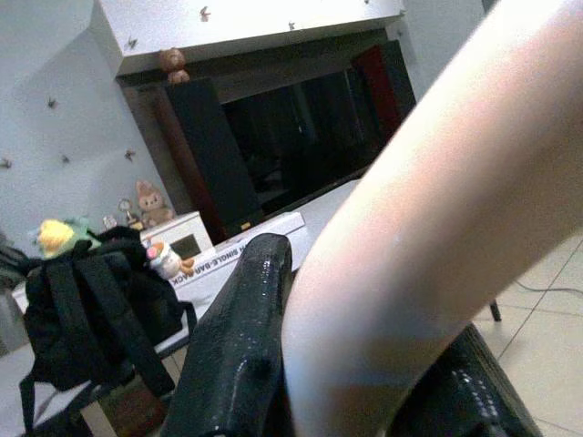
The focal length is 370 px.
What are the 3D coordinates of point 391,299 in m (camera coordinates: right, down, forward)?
(0.017, 0.015, 0.063)

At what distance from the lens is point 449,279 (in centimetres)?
6.3

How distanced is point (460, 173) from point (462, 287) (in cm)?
2.0

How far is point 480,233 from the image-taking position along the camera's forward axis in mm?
60

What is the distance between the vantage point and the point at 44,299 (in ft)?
2.17

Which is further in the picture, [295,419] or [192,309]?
[192,309]

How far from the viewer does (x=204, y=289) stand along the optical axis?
104.5cm

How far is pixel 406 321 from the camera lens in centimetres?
6.4

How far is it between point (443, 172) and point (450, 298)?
0.072ft

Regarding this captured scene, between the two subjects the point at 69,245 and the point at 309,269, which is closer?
the point at 309,269

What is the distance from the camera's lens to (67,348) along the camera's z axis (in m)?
0.74

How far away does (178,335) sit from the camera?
2.669ft

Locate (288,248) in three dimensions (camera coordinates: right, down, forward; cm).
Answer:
(-0.1, 0.9, 9.3)

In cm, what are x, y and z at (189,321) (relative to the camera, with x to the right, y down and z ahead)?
(-23.2, 24.3, 82.9)

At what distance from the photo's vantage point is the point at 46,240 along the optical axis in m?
0.66

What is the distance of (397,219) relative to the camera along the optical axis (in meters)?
0.06

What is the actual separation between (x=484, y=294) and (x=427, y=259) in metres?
0.01

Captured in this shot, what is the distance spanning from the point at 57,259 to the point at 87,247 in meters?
0.05

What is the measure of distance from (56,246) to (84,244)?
0.142 feet

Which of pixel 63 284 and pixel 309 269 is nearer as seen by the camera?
pixel 309 269

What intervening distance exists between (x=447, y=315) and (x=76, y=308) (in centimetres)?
72.0
